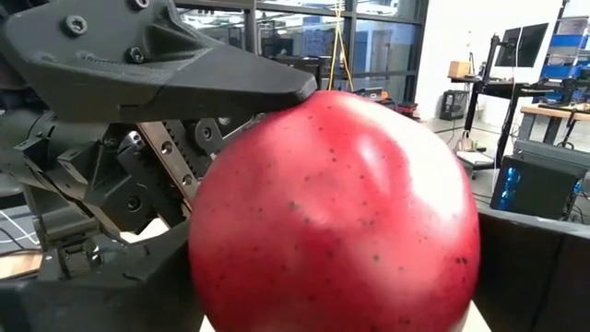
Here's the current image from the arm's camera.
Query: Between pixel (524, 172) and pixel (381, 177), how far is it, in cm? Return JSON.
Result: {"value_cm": 287.5}
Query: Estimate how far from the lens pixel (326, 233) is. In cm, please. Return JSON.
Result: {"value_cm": 6.2}
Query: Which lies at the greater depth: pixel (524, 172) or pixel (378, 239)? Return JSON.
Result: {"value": "pixel (524, 172)"}
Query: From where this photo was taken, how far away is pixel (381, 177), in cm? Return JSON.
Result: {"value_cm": 6.6}
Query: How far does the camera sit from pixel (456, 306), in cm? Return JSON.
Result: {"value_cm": 6.5}
